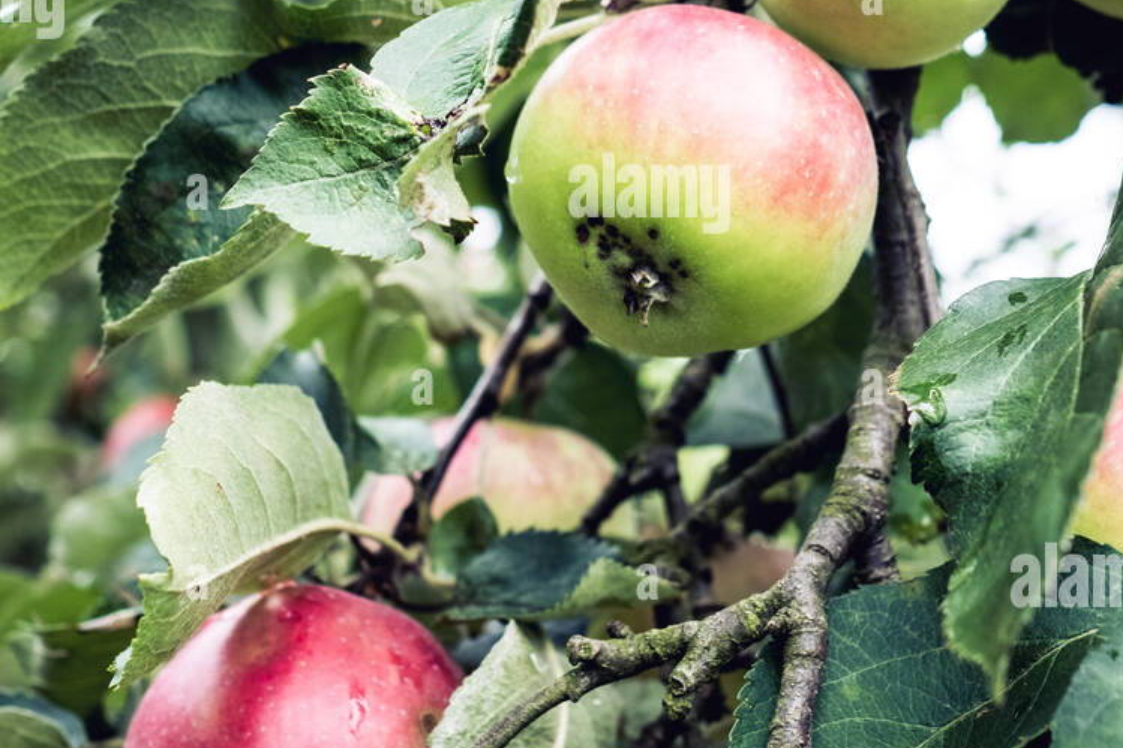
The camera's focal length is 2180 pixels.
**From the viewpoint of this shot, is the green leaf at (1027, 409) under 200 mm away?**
no

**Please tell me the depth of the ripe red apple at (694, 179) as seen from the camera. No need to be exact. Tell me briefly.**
413 mm.

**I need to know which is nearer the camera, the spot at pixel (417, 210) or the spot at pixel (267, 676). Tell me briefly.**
The spot at pixel (417, 210), I think.

